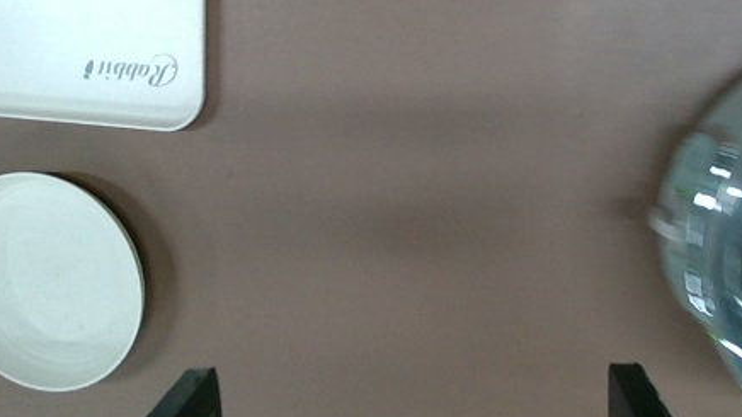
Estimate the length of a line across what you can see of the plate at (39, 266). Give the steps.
Real size ≈ 19.5 cm
Edge pixels: (40, 174), (40, 388)
Size in pixels = 388 − 174 = 214 px
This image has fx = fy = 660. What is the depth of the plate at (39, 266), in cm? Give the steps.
Depth = focal length × real size / size in pixels = 660 × 19.5 / 214 = 60.1 cm
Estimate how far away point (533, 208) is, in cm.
51.0
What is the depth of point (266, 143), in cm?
54.0
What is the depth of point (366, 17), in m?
0.511
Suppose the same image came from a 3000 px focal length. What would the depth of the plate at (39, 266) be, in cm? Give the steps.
Depth = focal length × real size / size in pixels = 3000 × 19.5 / 214 = 273.4 cm
